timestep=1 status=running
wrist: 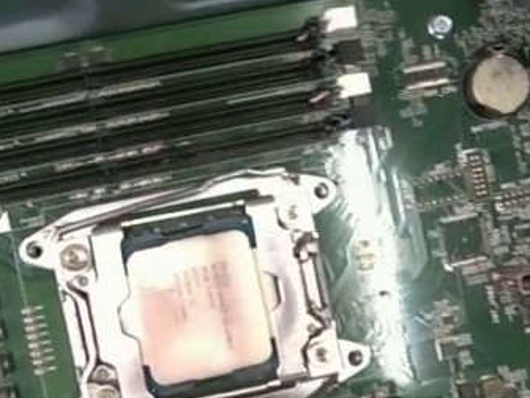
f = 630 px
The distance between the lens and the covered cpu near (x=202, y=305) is 19.1 cm.
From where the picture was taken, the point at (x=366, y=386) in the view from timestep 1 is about 20.8 cm away.
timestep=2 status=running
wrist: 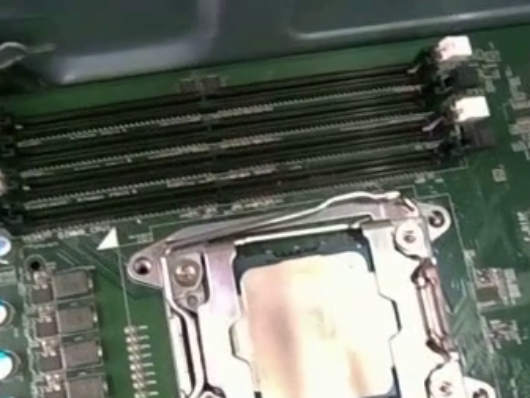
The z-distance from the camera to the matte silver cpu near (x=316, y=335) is 18.2 cm.
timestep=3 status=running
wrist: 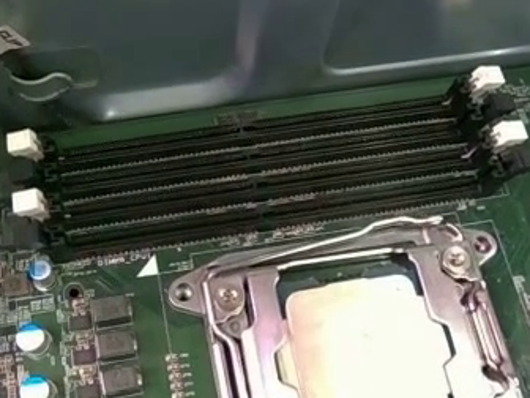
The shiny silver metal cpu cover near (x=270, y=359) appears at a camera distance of 17.3 cm.
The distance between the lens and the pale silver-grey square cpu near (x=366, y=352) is 17.6 cm.
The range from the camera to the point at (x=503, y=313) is 19.5 cm.
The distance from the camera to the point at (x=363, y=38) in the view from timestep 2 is 21.7 cm.
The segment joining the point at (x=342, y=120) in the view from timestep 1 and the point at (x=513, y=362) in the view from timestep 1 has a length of 10.2 cm.
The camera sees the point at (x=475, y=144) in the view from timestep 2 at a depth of 19.7 cm.
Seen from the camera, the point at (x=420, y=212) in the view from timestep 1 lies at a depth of 21.7 cm.
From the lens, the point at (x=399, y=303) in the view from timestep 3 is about 18.3 cm away.
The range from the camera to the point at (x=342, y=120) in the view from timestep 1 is 19.8 cm.
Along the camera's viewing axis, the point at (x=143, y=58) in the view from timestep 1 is 19.8 cm out.
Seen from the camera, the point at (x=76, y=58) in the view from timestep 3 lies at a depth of 18.2 cm.
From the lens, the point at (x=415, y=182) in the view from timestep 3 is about 20.7 cm away.
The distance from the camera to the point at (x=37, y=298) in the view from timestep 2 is 17.9 cm.
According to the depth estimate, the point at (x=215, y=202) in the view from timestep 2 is 19.6 cm from the camera.
